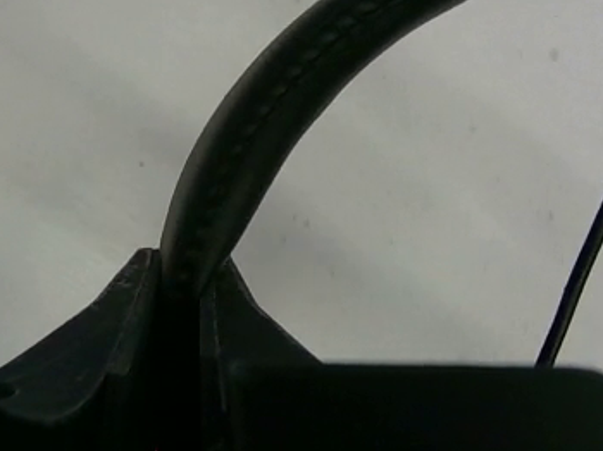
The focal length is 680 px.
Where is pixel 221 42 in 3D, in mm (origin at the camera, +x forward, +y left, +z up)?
(352, 43, 98)

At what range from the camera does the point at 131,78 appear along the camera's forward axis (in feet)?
1.084

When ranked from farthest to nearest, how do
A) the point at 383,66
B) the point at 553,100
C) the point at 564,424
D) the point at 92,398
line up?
the point at 553,100 → the point at 383,66 → the point at 92,398 → the point at 564,424

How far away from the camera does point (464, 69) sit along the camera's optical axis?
41.7cm

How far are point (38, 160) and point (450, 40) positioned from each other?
0.828 feet

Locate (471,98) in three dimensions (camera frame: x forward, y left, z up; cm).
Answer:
(41.7, -10.0, 7.6)

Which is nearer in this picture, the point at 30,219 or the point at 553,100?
the point at 30,219

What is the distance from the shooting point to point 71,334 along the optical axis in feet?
0.308

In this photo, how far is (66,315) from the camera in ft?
1.014

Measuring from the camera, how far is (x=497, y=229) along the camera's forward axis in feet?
1.368

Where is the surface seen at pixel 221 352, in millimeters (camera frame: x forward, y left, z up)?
(89, 11, -17)

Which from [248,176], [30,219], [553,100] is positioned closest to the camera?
[248,176]

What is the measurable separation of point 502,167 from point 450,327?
0.336 ft

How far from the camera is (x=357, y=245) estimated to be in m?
0.377

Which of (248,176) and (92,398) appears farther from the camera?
(248,176)

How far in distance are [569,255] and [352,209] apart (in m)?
0.151

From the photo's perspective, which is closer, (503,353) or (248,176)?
(248,176)

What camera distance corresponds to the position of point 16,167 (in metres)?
0.304

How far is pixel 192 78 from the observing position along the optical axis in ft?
1.129

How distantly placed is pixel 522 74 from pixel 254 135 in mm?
357

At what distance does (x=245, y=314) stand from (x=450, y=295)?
31.1 centimetres

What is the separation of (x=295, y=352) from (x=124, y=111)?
0.864 ft

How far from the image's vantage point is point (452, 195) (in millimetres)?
406
